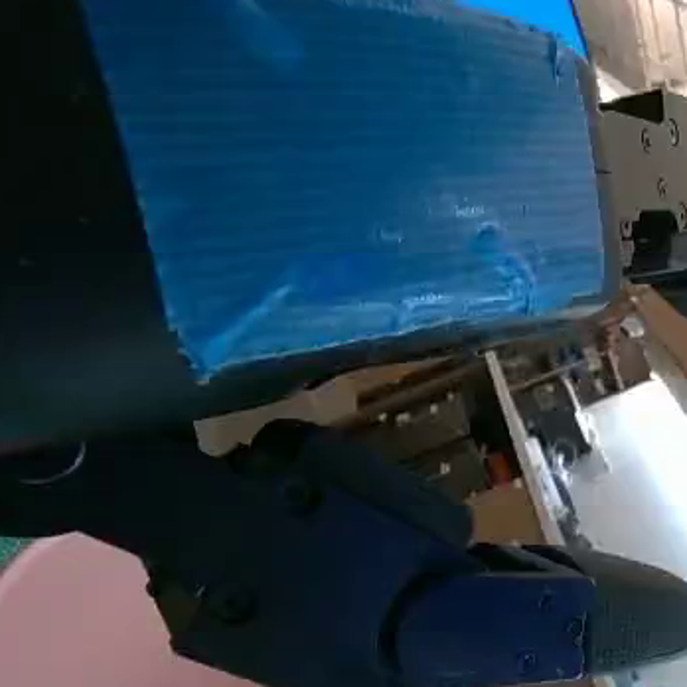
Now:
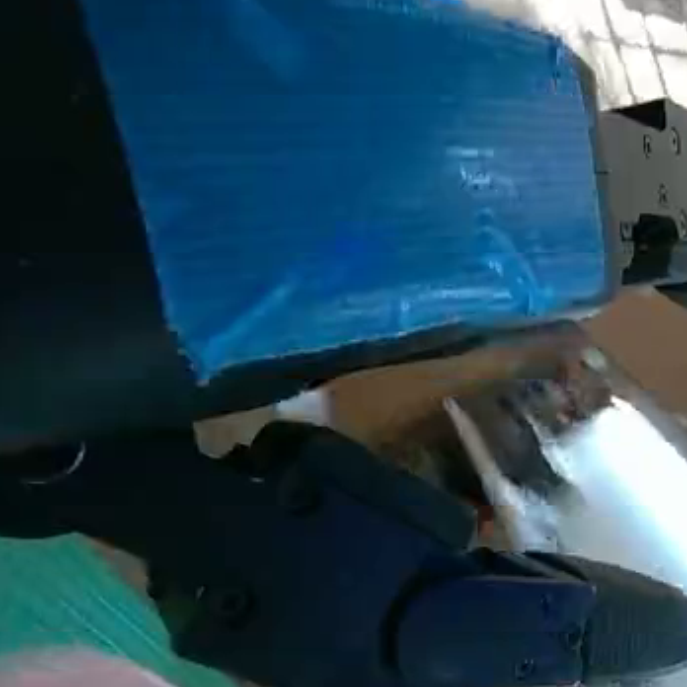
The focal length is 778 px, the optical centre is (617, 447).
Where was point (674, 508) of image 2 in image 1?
out of view
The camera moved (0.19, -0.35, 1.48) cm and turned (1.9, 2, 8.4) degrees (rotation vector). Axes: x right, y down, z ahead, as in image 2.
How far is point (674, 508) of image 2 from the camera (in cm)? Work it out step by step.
In image 1: out of view, so can't triangulate
Depth by eye ≈ 303.3 cm
